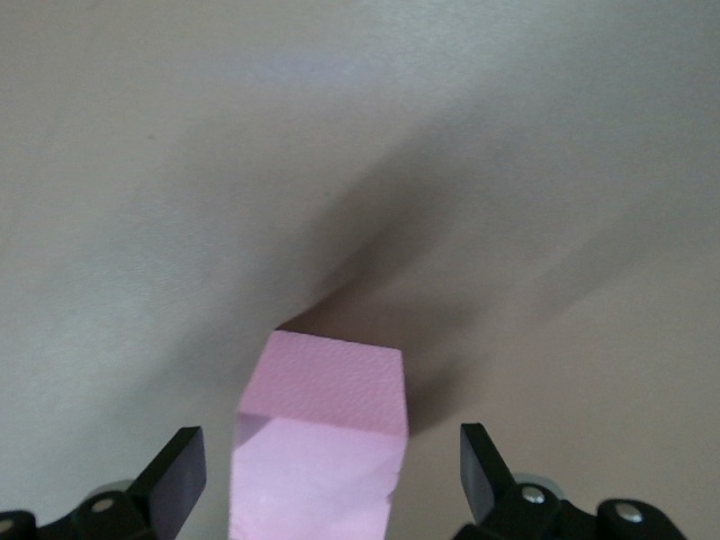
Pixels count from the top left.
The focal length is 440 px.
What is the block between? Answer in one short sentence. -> The block is between the two black gripper fingers.
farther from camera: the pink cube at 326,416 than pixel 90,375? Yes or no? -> No
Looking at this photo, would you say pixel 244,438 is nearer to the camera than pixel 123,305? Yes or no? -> Yes
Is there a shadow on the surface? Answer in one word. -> Yes
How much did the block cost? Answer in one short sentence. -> I can't tell the block's price from the photo.
